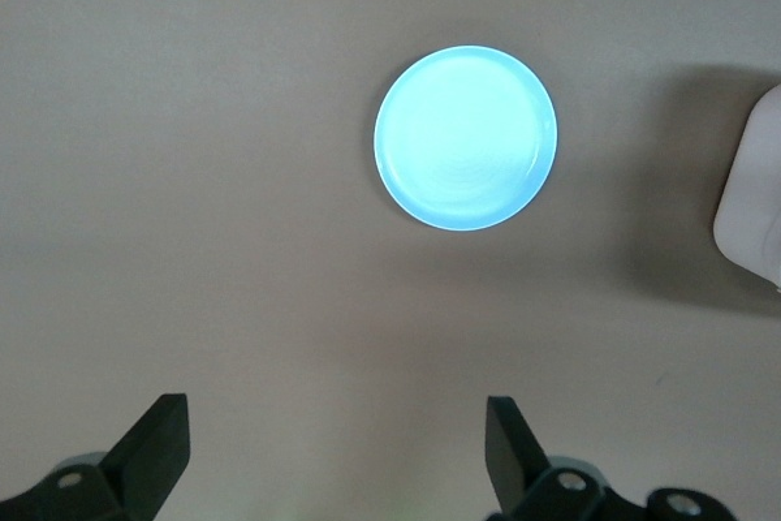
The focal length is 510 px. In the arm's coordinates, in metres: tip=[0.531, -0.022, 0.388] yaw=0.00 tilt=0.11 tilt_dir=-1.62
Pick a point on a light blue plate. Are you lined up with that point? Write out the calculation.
Light blue plate: at (464, 140)
Spot straight below the gripper: (360, 218)
Offset right in the image ≈ 0.110 m
Offset up in the image ≈ 0.082 m
Image right, in the arm's axes = (cos(yaw), sin(yaw)) = (cos(0.00), sin(0.00)) = (1.000, 0.000)
Image up, in the arm's axes = (-sin(yaw), cos(yaw)) = (0.000, 1.000)
Move = offset right * image right + offset up * image up = 0.110 * (1.000, 0.000) + 0.082 * (0.000, 1.000) = (0.110, 0.082) m
Goal = tip + move = (0.531, -0.022) + (0.110, 0.082) = (0.641, 0.060) m
Length of the move = sqrt(0.110^2 + 0.082^2) = 0.137 m
Lined up (within 0.02 m)? 0.137 >= 0.02, so no
